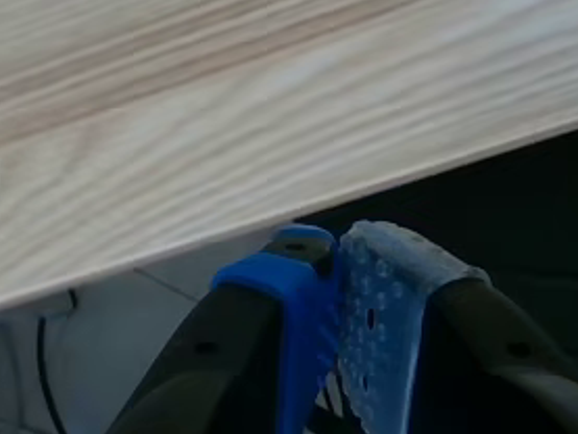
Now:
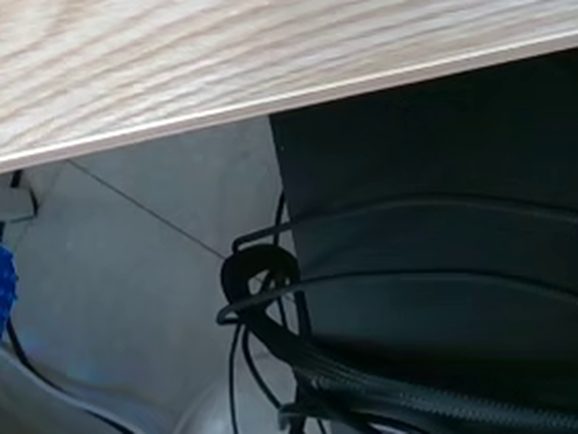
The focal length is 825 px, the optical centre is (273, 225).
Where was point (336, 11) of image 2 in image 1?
[328, 126]
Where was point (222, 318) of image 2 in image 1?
hidden
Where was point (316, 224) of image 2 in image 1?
hidden
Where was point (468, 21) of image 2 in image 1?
[452, 125]
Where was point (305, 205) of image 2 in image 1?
hidden
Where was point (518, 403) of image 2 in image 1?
out of view
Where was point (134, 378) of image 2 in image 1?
out of view
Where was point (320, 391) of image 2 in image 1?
out of view
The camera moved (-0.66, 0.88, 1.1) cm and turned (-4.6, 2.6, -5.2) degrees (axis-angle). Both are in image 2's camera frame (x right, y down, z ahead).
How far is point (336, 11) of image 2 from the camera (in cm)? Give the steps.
Same point in image 1: (328, 126)
Lens distortion: small
With the camera's turn undone = (328, 126) rotated by (4.6, -2.6, 5.2) degrees = (303, 62)
Shift in y = 62 - 11 = 51 px
Pixels from centre = 62 - 225 = -163 px
Depth = (focal length * move down - pixels from centre * move ahead) / shift = (825 * 0.88 - (-163) * 1.1) / 51 = (726 - (-179.3)) / 51 = 905.3 / 51 = 17.8 cm
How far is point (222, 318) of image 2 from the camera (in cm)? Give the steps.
Same point in image 1: hidden, so can't triangulate
Depth ~ 44.5 cm
